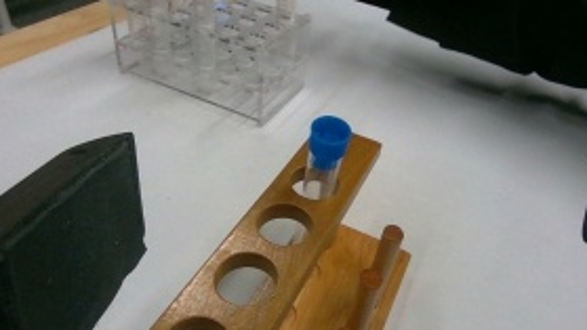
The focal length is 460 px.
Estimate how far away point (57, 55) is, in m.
0.43
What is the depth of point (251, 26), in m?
0.37
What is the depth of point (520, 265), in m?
0.29
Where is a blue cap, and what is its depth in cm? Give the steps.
Location: (331, 129)
Opposite edges: (330, 116), (330, 169)
Apparent size = 169 − 116 = 53 px
Real size ≈ 2.1 cm
Depth = focal length × real size ÷ apparent size = 460 × 2.1 ÷ 53 = 18.2 cm
